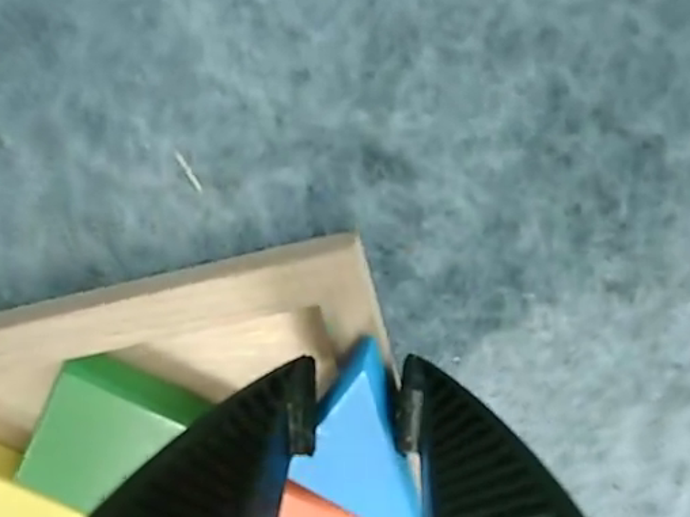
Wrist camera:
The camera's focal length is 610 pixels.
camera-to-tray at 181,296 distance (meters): 0.113
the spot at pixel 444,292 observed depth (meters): 0.120
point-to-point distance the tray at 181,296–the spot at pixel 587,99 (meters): 0.079
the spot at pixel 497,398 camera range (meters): 0.130
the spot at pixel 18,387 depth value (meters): 0.127
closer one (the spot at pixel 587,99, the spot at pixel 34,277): spot at pixel 587,99
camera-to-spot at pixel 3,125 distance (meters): 0.111
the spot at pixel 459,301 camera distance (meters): 0.121
